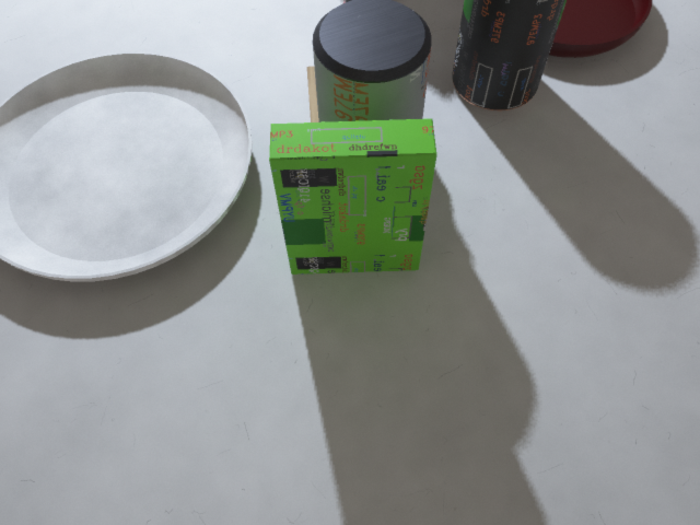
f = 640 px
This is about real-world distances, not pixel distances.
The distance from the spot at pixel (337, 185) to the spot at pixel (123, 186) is 19.1 centimeters.
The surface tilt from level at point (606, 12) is 0°.
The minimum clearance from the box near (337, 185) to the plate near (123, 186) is 4.2 centimeters.
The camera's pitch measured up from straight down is 30°.
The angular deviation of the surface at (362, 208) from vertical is 0°.
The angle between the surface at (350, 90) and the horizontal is 90°.
